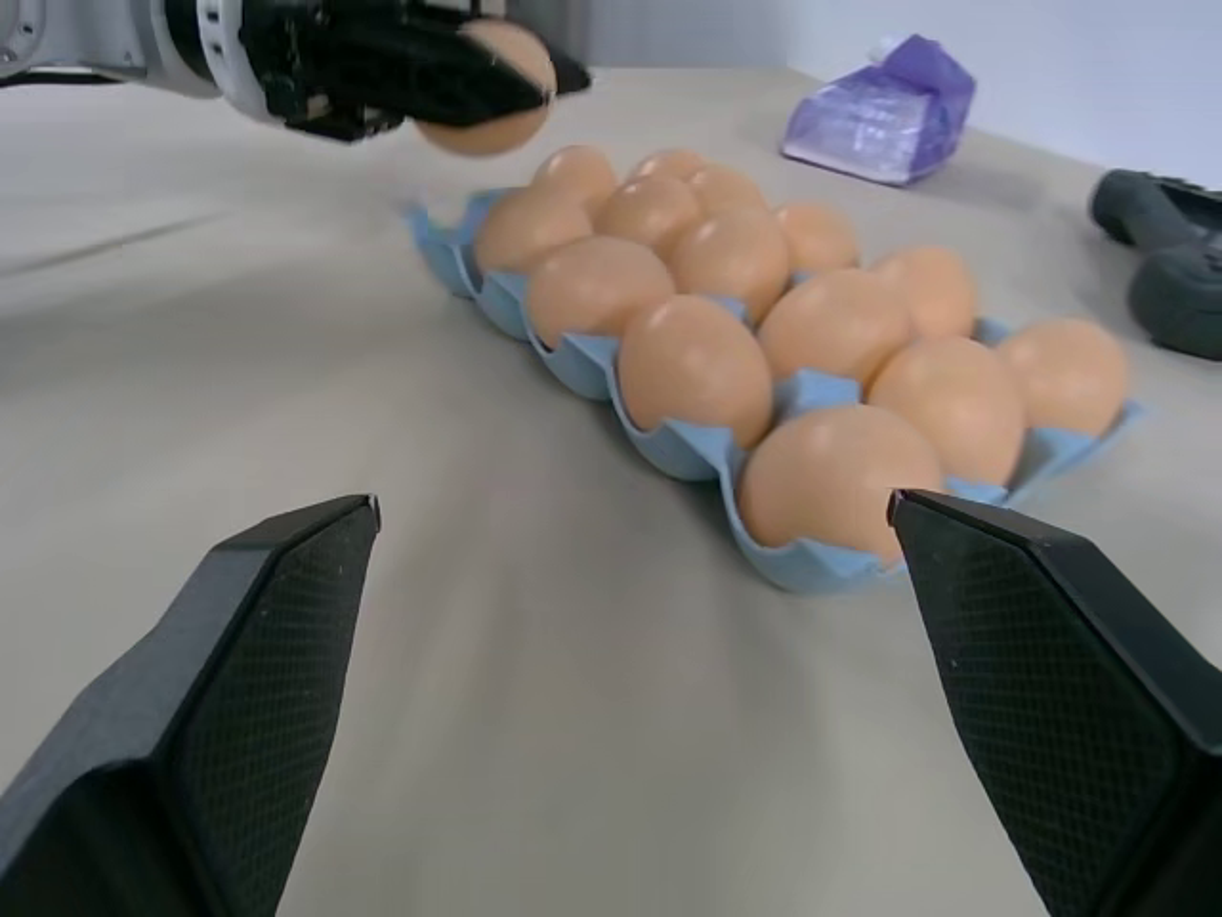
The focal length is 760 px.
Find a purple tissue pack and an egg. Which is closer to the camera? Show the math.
Purple tissue pack: at (883, 109), depth ~ 52.8 cm
Egg: at (482, 138), depth ~ 26.7 cm
Compare the depths: 26.7 < 52.8
Closer to the camera: egg
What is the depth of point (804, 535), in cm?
17.0
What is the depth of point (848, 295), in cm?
22.4
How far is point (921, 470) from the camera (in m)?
0.17
